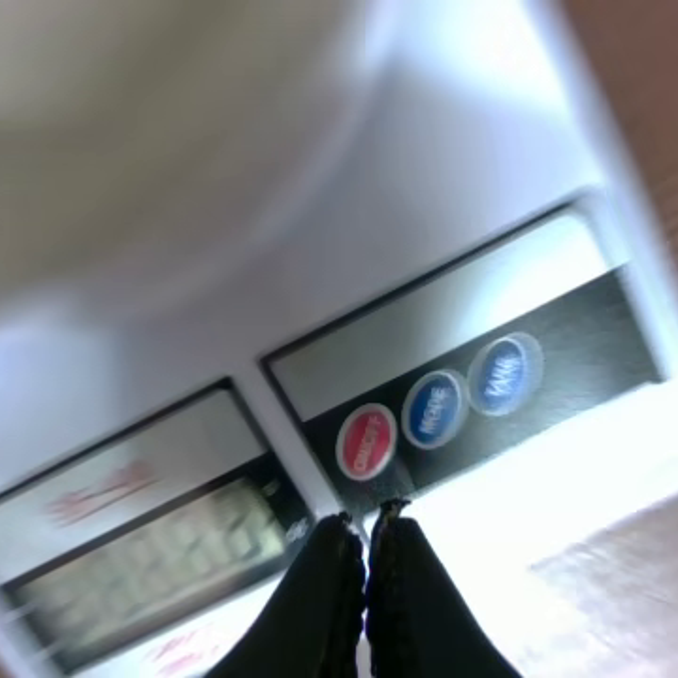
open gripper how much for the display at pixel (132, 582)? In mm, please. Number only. 20
